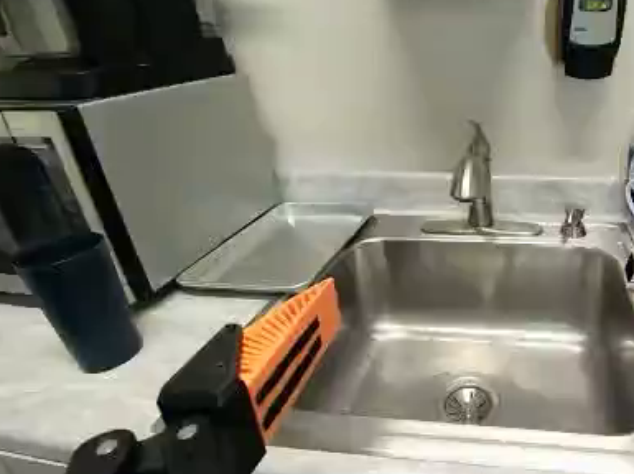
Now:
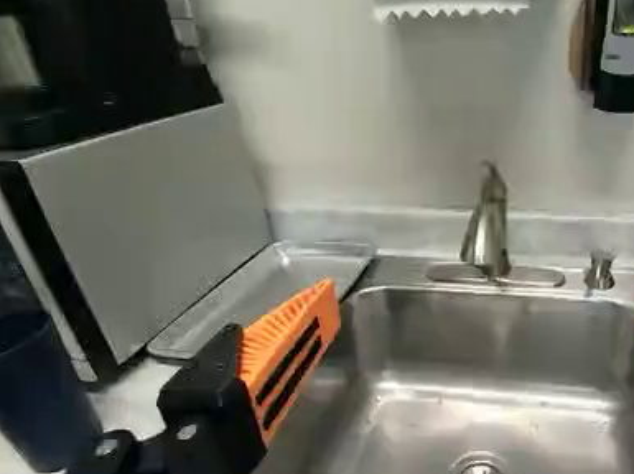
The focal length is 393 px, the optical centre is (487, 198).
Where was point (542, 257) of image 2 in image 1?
[523, 214]
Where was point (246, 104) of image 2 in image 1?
[257, 75]
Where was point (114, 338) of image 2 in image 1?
[149, 269]
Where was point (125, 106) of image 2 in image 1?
[157, 68]
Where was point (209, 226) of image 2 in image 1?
[226, 181]
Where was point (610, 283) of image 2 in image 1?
[582, 232]
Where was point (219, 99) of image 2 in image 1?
[233, 70]
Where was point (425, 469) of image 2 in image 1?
[420, 390]
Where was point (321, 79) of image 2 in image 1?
[324, 53]
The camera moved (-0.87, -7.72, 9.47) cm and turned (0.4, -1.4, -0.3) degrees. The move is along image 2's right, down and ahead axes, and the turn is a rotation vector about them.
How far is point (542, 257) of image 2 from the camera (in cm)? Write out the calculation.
Match in image 1: (523, 214)
Lens distortion: small
Corrected for the turn = (523, 214) rotated by (-0.4, 1.4, 0.3) degrees = (533, 217)
Parallax in y = 217 - 257 = -40 px
Pixels from centre = 217 - 198 = 19 px
Depth = (focal length × move down - pixels from centre × move ahead) / parallax = (393 × (-7.72) - 19 × 9.47) / (-40) = (-3033.96 - 179.93) / (-40) = -3213.89 / (-40) = 80.3 cm
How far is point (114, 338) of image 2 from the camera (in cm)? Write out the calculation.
Match in image 1: (149, 269)
Lens distortion: too large to triangulate
Depth ≈ 51.0 cm
